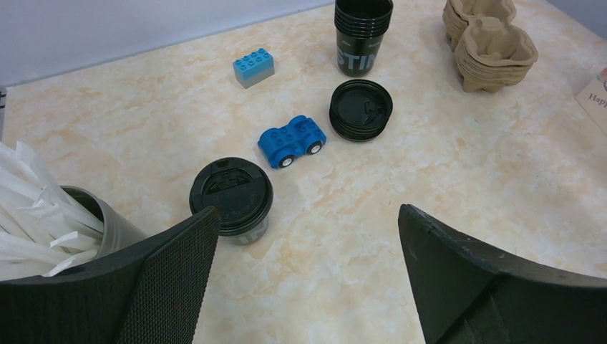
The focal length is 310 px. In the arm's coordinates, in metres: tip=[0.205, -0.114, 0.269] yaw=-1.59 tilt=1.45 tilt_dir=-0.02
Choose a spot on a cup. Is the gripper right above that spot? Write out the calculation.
Cup: pixel (231, 201)
Where the gripper would land: (311, 307)
Gap right in the image ≈ -0.083 m
Gap up in the image ≈ 0.086 m
Image right, in the arm's axes = (cos(yaw), sin(yaw)) = (cos(-1.59), sin(-1.59)) = (-0.019, -1.000)
Image up, in the arm's axes = (-sin(yaw), cos(yaw)) = (1.000, -0.019)
Move = gap right × image right + gap up × image up = -0.083 × (-0.019, -1.000) + 0.086 × (1.000, -0.019) = (0.088, 0.081) m
Goal = tip + move = (0.205, -0.114) + (0.088, 0.081) = (0.293, -0.033) m
Length of the move = √(0.088² + 0.081²) = 0.120 m
Lined up (within 0.02 m)? 0.120 ≥ 0.02, so no
